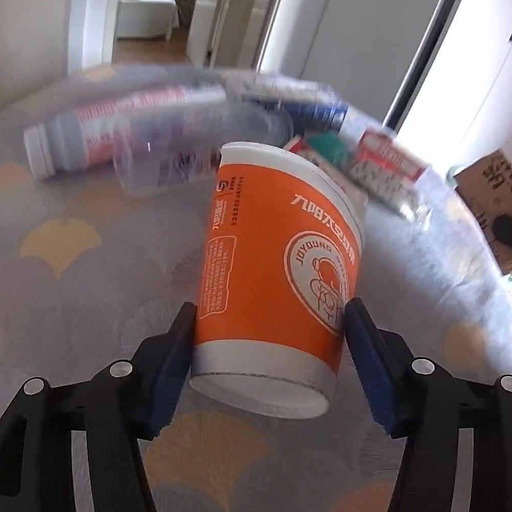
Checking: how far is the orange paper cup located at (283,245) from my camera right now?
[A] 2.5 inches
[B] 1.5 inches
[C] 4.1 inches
[C]
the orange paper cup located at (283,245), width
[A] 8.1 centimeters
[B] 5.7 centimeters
[B]
